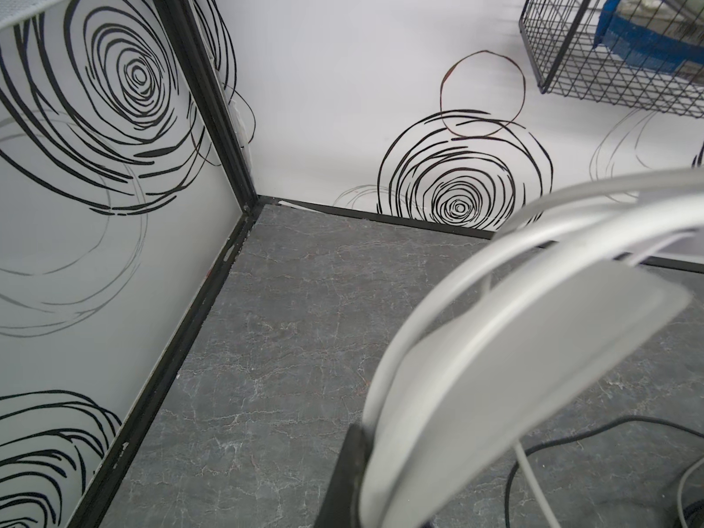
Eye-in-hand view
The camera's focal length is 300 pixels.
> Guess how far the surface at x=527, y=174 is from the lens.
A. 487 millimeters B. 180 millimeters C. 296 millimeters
A
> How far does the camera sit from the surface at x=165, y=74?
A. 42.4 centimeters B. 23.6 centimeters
A
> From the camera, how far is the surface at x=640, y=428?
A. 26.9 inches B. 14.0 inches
B
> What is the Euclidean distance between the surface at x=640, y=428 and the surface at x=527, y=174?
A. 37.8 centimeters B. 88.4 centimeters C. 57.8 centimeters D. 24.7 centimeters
A
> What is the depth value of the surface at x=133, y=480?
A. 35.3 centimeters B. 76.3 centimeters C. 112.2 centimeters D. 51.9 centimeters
A
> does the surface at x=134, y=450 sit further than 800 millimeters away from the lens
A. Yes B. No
B
